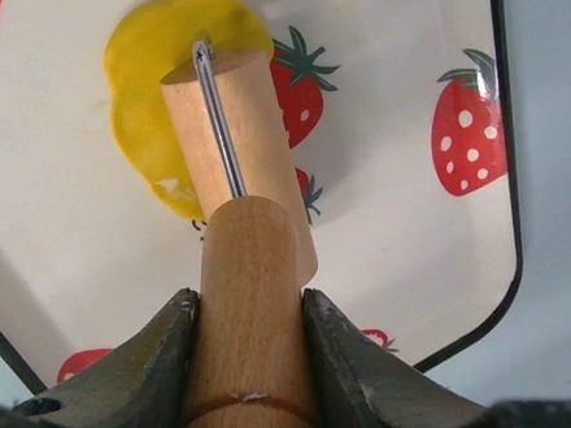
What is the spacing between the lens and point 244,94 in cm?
18.8

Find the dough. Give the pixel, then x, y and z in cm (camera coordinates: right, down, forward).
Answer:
[145, 64], at (-5.4, -5.7, 21.3)

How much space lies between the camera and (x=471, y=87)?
0.934ft

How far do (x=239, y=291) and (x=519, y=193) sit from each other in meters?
0.264

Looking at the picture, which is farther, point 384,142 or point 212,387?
point 384,142

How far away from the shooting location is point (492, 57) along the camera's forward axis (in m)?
0.274

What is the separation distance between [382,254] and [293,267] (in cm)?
18.2

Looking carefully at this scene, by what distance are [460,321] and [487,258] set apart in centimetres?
4.7

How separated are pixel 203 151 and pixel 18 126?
0.245 feet

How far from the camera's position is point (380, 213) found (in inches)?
11.79

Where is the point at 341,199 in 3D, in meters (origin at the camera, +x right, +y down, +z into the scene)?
(0.028, -0.007, 0.285)

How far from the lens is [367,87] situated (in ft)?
0.868

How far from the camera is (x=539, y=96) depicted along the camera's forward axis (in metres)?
0.312

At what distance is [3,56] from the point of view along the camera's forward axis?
0.641 feet

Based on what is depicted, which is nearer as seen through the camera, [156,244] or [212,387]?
[212,387]

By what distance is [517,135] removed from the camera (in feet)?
1.041

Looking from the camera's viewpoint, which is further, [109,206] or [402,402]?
[109,206]

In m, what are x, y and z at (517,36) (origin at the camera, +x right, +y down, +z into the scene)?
(0.116, -0.089, 0.290)
